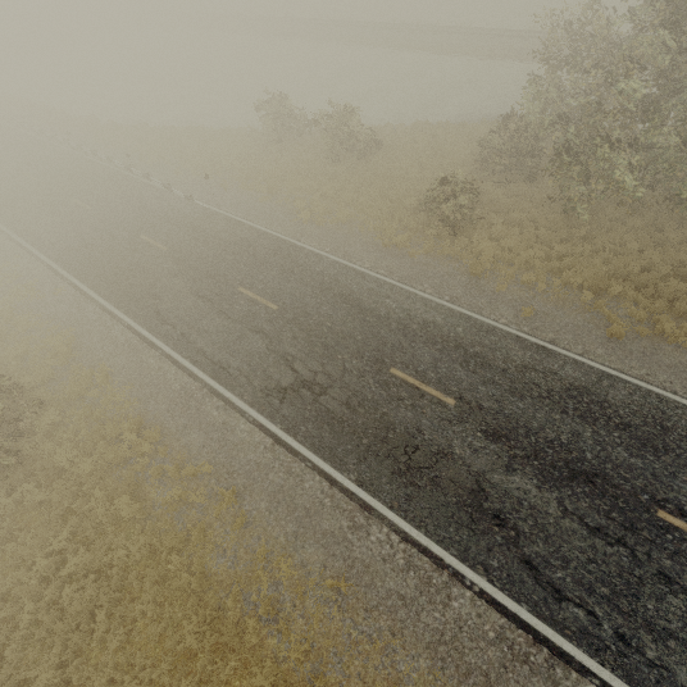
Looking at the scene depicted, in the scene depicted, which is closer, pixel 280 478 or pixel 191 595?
pixel 191 595

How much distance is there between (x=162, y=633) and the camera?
9.77 metres

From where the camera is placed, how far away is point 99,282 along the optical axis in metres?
18.1

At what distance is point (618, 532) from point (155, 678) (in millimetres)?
10579

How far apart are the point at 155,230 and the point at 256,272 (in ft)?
23.2

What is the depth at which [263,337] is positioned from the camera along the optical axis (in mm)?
14686

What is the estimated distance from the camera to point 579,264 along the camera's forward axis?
48.7 feet

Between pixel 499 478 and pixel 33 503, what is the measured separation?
502 inches

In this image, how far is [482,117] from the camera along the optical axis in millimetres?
25712

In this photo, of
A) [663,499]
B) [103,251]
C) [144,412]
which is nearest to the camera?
[663,499]

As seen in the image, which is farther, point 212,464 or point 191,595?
point 212,464

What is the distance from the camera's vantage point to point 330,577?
989 cm

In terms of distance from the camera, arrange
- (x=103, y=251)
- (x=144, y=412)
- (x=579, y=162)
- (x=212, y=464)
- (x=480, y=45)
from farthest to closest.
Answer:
(x=480, y=45)
(x=103, y=251)
(x=579, y=162)
(x=144, y=412)
(x=212, y=464)

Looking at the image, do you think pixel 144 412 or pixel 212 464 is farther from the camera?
pixel 144 412

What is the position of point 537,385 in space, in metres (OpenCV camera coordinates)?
(5.75, 1.20, 12.16)

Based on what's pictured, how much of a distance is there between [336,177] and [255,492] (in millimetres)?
17157

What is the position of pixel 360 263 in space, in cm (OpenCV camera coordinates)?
(74, -342, 1713)

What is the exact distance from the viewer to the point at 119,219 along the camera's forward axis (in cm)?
2135

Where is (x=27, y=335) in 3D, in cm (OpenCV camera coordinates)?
(-1276, -38, 1671)

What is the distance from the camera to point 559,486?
10.3 m

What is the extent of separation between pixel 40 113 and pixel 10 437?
3433 cm

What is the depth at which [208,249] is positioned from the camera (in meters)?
18.7
